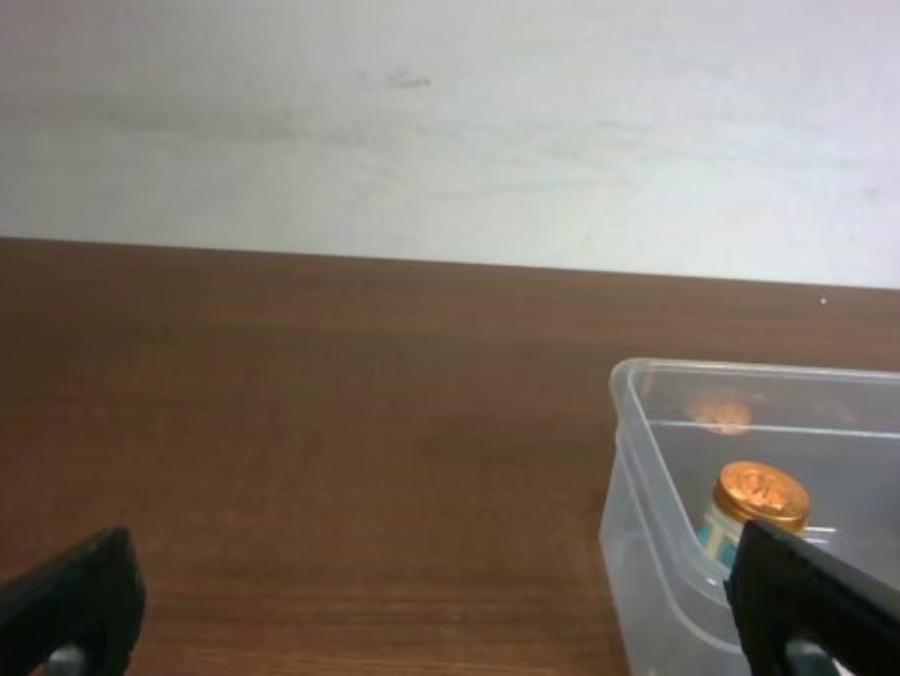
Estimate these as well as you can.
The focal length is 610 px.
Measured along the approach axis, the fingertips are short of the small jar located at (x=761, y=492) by 15 centimetres.
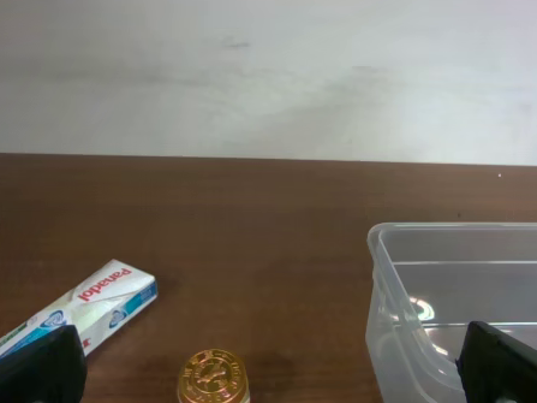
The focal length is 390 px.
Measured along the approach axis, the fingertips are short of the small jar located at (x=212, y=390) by 8 centimetres.
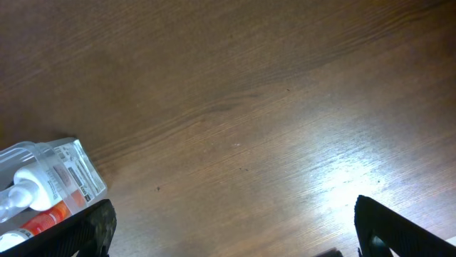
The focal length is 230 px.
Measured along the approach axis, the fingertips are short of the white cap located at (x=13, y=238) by 11 centimetres.
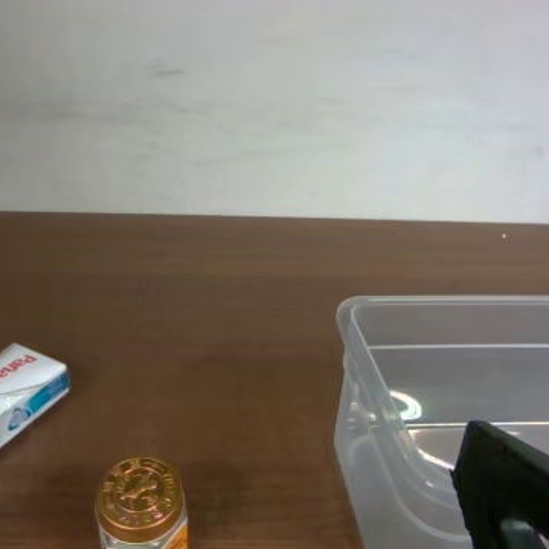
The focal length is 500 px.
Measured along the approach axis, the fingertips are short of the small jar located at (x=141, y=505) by 8 centimetres.
